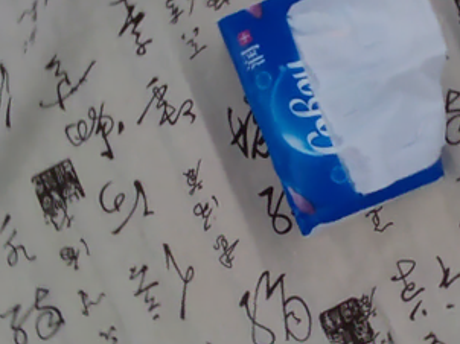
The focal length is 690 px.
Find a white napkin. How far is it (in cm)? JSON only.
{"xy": [364, 26], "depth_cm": 39.0}
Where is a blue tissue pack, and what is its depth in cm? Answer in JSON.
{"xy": [325, 200], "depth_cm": 39.8}
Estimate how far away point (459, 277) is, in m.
0.433
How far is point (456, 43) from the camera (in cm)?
43.6
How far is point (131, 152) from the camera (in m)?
0.463
